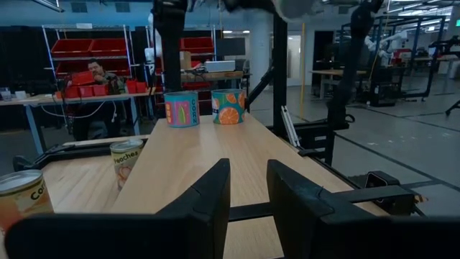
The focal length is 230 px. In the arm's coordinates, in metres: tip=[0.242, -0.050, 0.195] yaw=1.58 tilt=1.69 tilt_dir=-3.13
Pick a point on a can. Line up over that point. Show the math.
Can: at (24, 196)
Going straight down, the gripper lands: below the picture
Error right in the picture ≈ -0.329 m
Error up in the picture ≈ 0.213 m
Picture right, in the arm's axes = (cos(yaw), sin(yaw)) = (cos(1.58), sin(1.58)) = (-0.009, 1.000)
Picture up, in the arm's axes = (-sin(yaw), cos(yaw)) = (-1.000, -0.009)
Move = error right · picture right + error up · picture up = -0.329 · (-0.009, 1.000) + 0.213 · (-1.000, -0.009) = (-0.210, -0.331) m
Goal = tip + move = (0.242, -0.050) + (-0.210, -0.331) = (0.032, -0.381) m
Length of the move = √((-0.210)² + (-0.331)²) = 0.392 m
Lined up already (within 0.02 m)? 0.392 ≥ 0.02, so no
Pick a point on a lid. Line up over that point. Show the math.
Lid: at (16, 179)
Going straight down, the gripper lands: below the picture
Error right in the picture ≈ -0.354 m
Error up in the picture ≈ 0.232 m
Picture right, in the arm's axes = (cos(yaw), sin(yaw)) = (cos(1.58), sin(1.58)) = (-0.009, 1.000)
Picture up, in the arm's axes = (-sin(yaw), cos(yaw)) = (-1.000, -0.009)
Move = error right · picture right + error up · picture up = -0.354 · (-0.009, 1.000) + 0.232 · (-1.000, -0.009) = (-0.229, -0.356) m
Goal = tip + move = (0.242, -0.050) + (-0.229, -0.356) = (0.013, -0.406) m
Length of the move = √((-0.229)² + (-0.356)²) = 0.423 m
Lined up already (within 0.02 m)? 0.423 ≥ 0.02, so no
